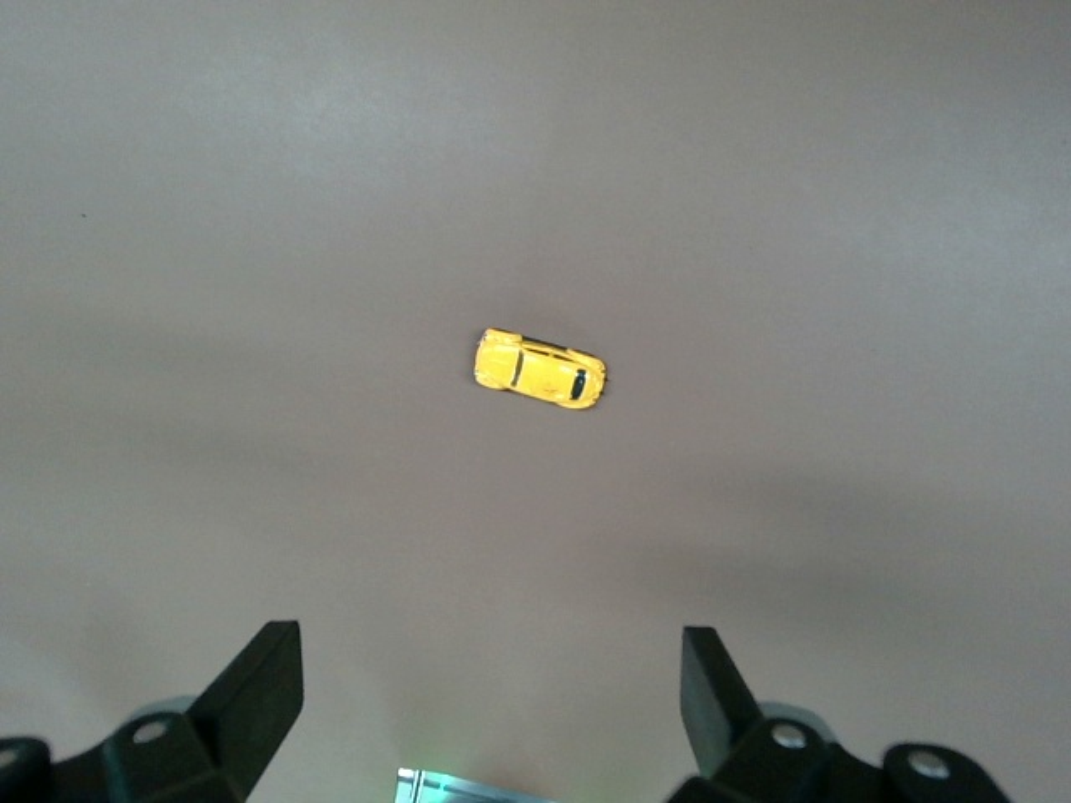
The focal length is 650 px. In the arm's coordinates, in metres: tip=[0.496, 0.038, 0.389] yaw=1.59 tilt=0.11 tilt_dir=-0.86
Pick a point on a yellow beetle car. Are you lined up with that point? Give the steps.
Yellow beetle car: at (566, 377)
Spot straight below the gripper: (560, 392)
Gap right in the image ~ 0.005 m
Gap up in the image ~ 0.013 m
Image right, in the arm's axes = (cos(yaw), sin(yaw)) = (cos(1.59), sin(1.59)) = (-0.019, 1.000)
Image up, in the arm's axes = (-sin(yaw), cos(yaw)) = (-1.000, -0.019)
Move = gap right * image right + gap up * image up = 0.005 * (-0.019, 1.000) + 0.013 * (-1.000, -0.019) = (-0.013, 0.005) m
Target = tip + move = (0.496, 0.038) + (-0.013, 0.005) = (0.483, 0.043) m
Distance to move = sqrt((-0.013)**2 + 0.005**2) = 0.014 m
Lined up (within 0.02 m)? 0.014 < 0.02, so yes
